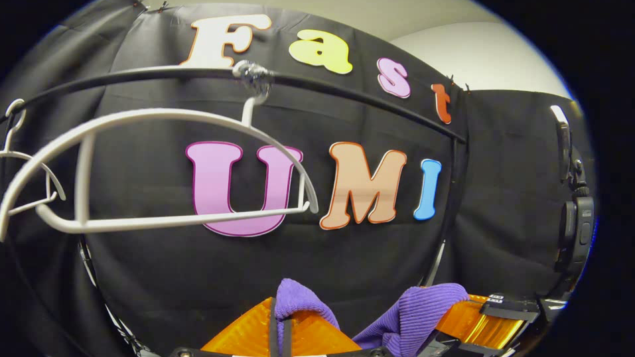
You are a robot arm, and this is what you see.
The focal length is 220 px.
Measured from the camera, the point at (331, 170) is 0.601 m away.
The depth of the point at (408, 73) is 0.760 m.
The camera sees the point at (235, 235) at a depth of 0.506 m.
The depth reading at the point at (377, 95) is 0.685 m.
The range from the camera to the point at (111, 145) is 0.339 m.
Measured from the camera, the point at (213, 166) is 0.489 m away.
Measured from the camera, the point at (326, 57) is 0.607 m away.
